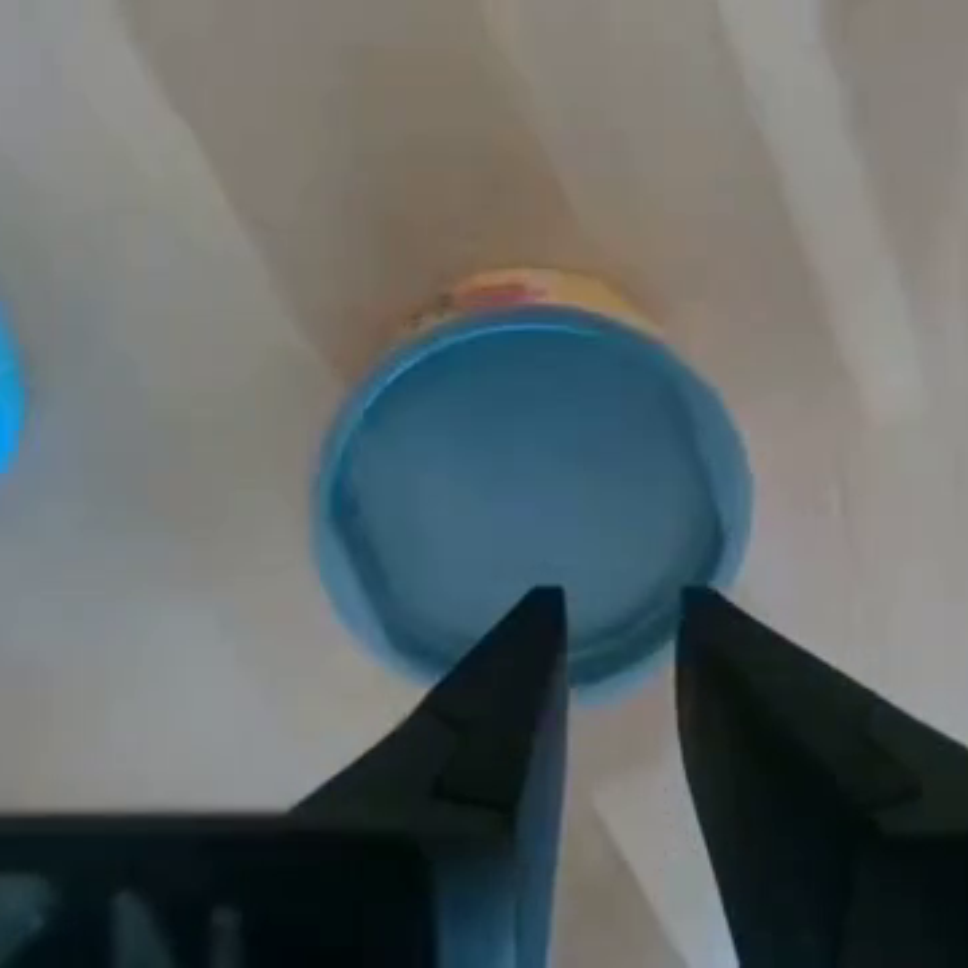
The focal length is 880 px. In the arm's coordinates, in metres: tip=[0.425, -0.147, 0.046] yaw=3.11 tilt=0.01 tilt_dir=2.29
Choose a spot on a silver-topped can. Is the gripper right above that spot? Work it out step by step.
Silver-topped can: pixel (536, 498)
Going straight down, the gripper lands at: (598, 510)
Gap right in the image ≈ -0.010 m
Gap up in the image ≈ 0.002 m
Image right, in the arm's axes = (cos(yaw), sin(yaw)) = (cos(3.11), sin(3.11)) = (-1.000, 0.032)
Image up, in the arm's axes = (-sin(yaw), cos(yaw)) = (-0.032, -1.000)
Move = gap right × image right + gap up × image up = -0.010 × (-1.000, 0.032) + 0.002 × (-0.032, -1.000) = (0.010, -0.002) m
Target = tip + move = (0.425, -0.147) + (0.010, -0.002) = (0.435, -0.149) m
Length of the move = √(0.010² + (-0.002)²) = 0.010 m
Lined up (within 0.02 m)? 0.010 < 0.02, so yes
